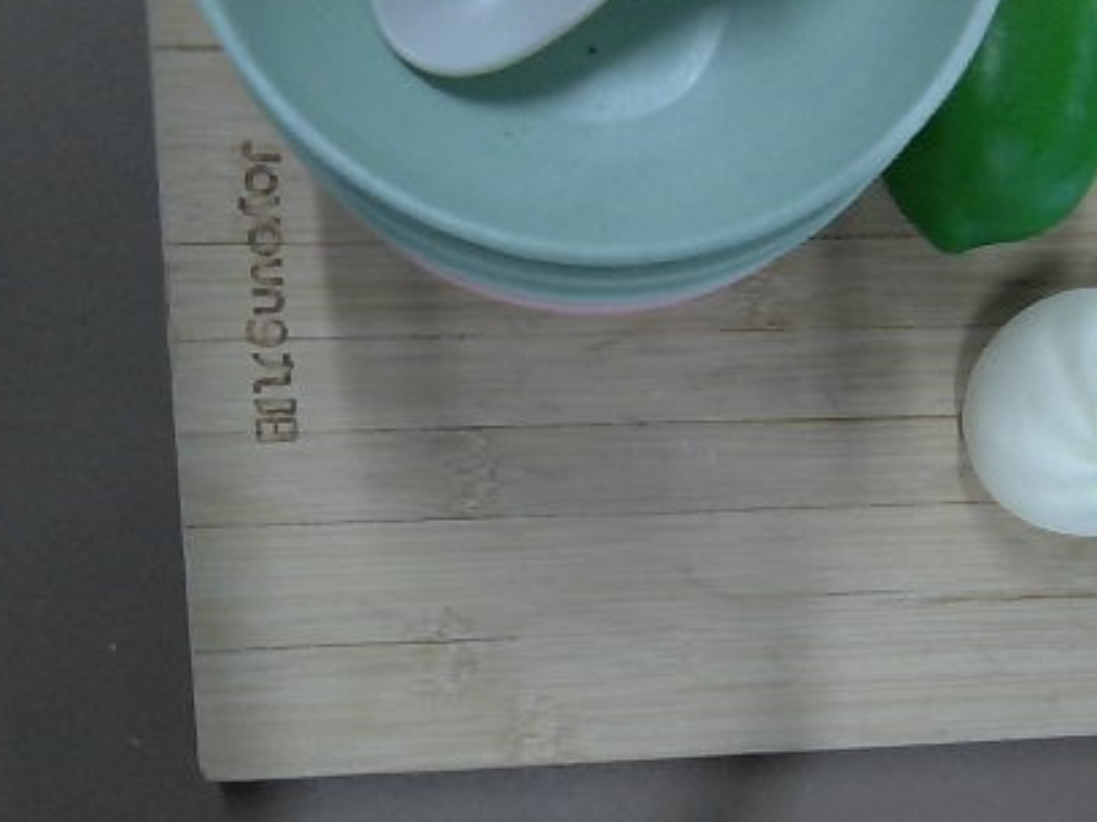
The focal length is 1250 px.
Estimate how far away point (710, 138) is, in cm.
23.8
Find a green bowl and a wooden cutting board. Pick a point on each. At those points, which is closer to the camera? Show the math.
Green bowl: pixel (791, 30), depth: about 24.1 cm
Wooden cutting board: pixel (497, 534), depth: about 31.1 cm
Depths: 24.1 < 31.1
Closer to the camera: green bowl
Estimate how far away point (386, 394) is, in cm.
30.4
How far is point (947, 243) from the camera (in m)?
0.290
